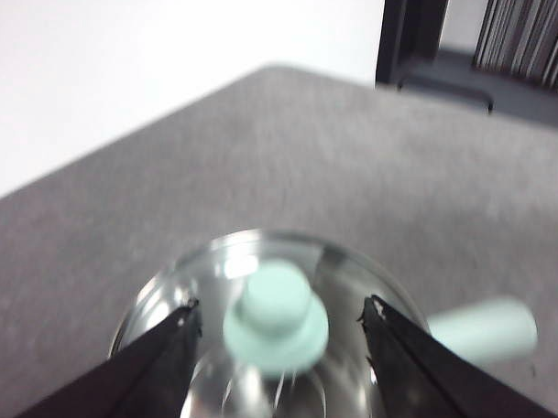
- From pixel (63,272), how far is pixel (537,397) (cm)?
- Somewhere around 45.9 centimetres.
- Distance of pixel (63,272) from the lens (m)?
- It's 0.441 metres away.
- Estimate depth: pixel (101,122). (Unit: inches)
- The camera is 24.6 inches from pixel (101,122).
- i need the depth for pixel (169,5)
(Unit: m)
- Roughly 0.655 metres.
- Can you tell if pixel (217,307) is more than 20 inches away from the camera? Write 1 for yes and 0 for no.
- 0
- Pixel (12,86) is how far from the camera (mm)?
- It's roughly 505 millimetres from the lens.
